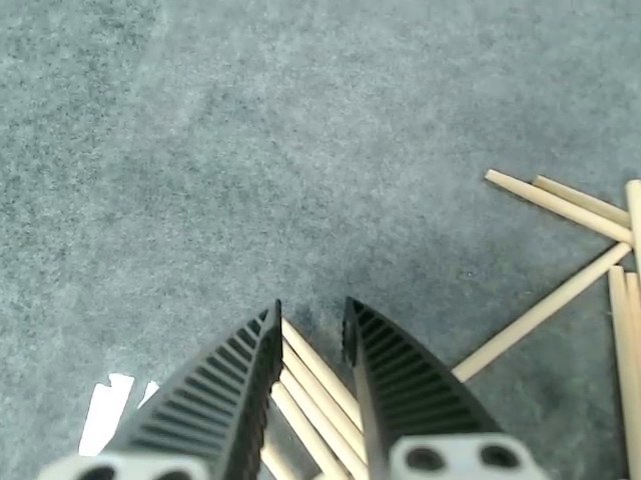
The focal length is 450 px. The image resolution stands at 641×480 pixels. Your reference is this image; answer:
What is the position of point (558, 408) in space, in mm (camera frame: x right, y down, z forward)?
(85, 60, 161)

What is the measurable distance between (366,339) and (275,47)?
4.65 inches

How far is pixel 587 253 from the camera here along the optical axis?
16.4cm

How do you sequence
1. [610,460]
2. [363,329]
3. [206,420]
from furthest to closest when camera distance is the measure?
[610,460] > [363,329] > [206,420]

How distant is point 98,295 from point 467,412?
0.14 metres

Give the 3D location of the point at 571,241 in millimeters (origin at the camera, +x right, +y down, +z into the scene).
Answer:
(92, 1, 165)

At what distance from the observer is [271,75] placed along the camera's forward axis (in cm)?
17.1

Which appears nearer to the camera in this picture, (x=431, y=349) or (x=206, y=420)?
(x=206, y=420)

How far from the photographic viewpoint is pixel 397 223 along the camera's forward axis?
167mm

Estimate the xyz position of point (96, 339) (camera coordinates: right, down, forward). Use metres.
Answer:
(-0.081, 0.037, 0.167)

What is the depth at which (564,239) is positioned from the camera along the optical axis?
0.541 feet

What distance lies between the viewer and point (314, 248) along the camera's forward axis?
0.17 meters

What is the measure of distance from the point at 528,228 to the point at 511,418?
0.223ft

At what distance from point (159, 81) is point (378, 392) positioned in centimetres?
14.1

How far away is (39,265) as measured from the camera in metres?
0.17

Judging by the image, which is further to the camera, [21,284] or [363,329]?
[21,284]

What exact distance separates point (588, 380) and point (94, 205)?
0.625ft

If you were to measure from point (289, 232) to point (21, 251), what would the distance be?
3.96 inches

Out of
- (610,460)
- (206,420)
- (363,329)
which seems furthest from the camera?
(610,460)

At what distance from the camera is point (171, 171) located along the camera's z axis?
0.17 metres

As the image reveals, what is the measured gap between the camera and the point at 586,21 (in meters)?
0.17

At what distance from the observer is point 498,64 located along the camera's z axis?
171 mm
